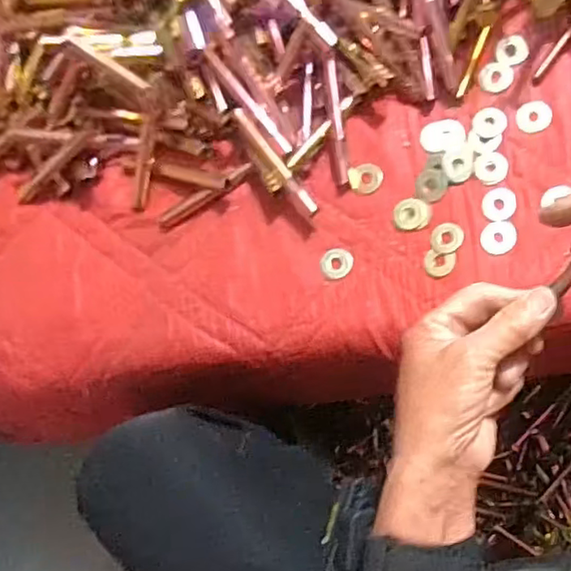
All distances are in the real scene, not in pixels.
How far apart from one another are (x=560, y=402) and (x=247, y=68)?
0.421m

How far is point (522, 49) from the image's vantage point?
0.435 meters

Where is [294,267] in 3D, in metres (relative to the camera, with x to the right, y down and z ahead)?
(0.011, -0.009, 0.442)

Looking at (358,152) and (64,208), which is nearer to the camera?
(358,152)

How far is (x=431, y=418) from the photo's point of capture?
29.2 cm

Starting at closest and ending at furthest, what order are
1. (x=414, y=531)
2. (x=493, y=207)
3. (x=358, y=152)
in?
(x=414, y=531)
(x=493, y=207)
(x=358, y=152)

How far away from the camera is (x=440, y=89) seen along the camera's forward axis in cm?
44.3

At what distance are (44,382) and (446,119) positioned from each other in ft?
1.128

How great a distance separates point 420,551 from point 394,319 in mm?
167

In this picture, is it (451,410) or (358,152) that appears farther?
(358,152)

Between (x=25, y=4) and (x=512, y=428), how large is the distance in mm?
530

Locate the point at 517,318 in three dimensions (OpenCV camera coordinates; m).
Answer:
(0.122, 0.017, 0.305)

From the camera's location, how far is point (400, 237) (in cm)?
42.8

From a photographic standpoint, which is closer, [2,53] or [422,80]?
[422,80]

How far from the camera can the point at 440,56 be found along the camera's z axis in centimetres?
43.8

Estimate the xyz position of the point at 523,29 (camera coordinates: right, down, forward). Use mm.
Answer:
(169, -173, 439)

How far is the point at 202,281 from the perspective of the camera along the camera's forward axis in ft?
1.507

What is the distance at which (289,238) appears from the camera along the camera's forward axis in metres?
0.450

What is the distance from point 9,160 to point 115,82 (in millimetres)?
101

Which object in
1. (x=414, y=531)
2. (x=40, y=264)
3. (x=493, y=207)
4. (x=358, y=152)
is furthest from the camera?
(x=40, y=264)

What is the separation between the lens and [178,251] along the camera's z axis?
1.555 ft

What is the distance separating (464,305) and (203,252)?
20.4 centimetres

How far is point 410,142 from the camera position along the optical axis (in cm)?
44.4
